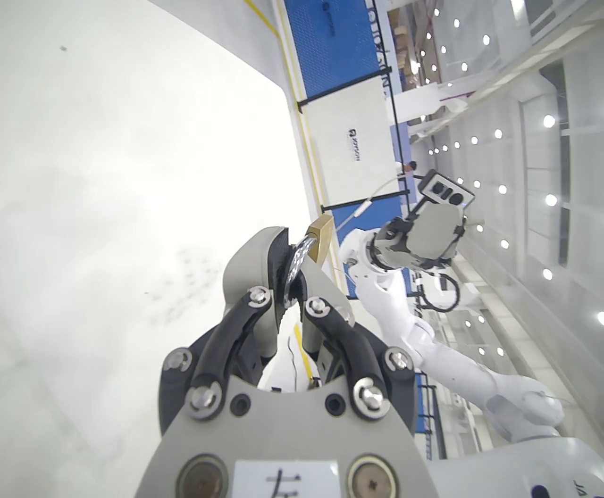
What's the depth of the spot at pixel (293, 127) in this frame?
approximately 9.0 ft
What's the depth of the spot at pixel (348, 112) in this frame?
approximately 9.0 ft
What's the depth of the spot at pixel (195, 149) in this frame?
approximately 1.0 ft
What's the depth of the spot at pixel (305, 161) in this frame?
approximately 9.9 ft
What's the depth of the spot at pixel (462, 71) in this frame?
approximately 13.8 ft
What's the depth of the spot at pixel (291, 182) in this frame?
approximately 2.1 ft
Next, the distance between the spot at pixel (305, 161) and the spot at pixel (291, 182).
approximately 8.5 ft
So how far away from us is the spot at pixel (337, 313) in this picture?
approximately 0.3 ft
